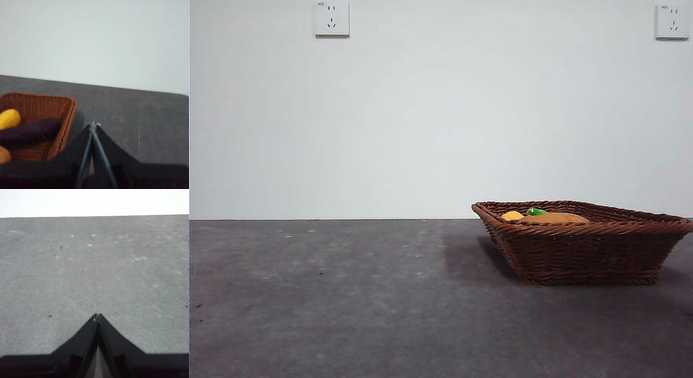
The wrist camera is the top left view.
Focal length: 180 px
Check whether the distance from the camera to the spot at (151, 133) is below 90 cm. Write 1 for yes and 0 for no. 1
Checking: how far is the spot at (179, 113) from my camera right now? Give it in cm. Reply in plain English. Measured from the camera, the spot at (179, 113) is 60.4 cm away.
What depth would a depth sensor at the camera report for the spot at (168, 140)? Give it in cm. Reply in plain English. The spot at (168, 140) sits 45.8 cm from the camera.
